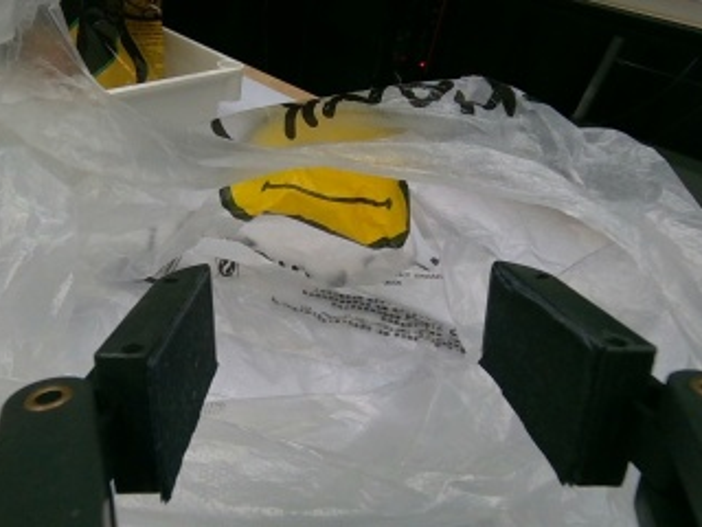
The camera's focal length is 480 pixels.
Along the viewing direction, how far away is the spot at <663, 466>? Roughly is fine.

Roughly 7 centimetres from the viewpoint.

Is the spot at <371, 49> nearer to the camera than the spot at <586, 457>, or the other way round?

That's the spot at <586, 457>.

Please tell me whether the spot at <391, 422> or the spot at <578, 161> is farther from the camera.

The more distant is the spot at <391, 422>.

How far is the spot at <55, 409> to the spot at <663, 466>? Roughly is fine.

Approximately 8 centimetres.

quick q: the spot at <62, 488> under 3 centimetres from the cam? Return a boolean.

False

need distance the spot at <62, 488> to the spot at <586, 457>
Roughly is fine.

About 8 centimetres.

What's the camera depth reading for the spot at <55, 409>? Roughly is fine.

Looks like 6 centimetres.

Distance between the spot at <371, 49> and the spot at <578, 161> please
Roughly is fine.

Roughly 165 centimetres in a straight line.

